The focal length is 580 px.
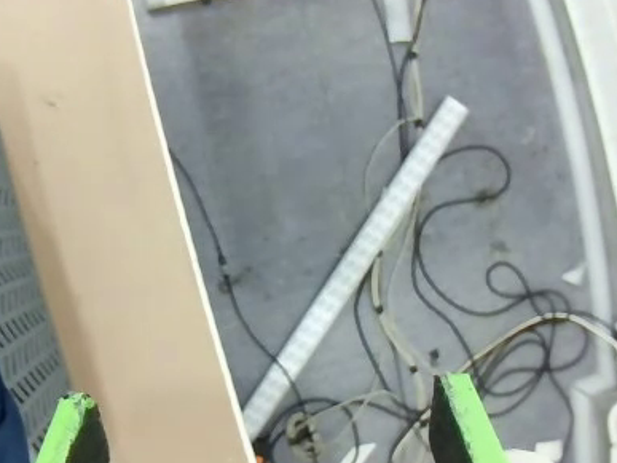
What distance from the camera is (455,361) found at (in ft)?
4.566

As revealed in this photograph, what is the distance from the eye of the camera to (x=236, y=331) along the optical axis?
4.310ft

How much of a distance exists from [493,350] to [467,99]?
624 millimetres

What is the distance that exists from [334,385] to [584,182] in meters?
0.826

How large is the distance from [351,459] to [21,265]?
3.830ft

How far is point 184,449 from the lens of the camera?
42.4cm

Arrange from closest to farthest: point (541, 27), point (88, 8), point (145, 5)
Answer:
point (88, 8), point (145, 5), point (541, 27)

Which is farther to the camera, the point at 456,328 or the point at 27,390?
the point at 456,328

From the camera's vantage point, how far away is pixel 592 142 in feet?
4.537

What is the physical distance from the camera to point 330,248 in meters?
1.341

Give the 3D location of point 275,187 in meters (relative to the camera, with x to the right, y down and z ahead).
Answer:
(-0.075, -0.099, 1.319)

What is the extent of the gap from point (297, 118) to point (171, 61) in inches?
12.52

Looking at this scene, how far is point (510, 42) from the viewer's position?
1.389m

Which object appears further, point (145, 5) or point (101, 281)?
point (145, 5)

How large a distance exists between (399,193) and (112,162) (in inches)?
38.53

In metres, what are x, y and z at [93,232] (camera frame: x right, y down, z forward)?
(-0.158, -0.001, 0.412)

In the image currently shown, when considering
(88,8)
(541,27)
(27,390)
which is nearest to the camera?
(27,390)

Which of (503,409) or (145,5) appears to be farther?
(503,409)

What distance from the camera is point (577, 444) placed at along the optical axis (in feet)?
4.746

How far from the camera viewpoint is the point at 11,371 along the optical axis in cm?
29.8

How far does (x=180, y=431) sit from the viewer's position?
423 mm

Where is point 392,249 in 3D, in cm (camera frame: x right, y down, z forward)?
(19.8, 4.2, 136.1)

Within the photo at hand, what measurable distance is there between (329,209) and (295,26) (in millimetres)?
437
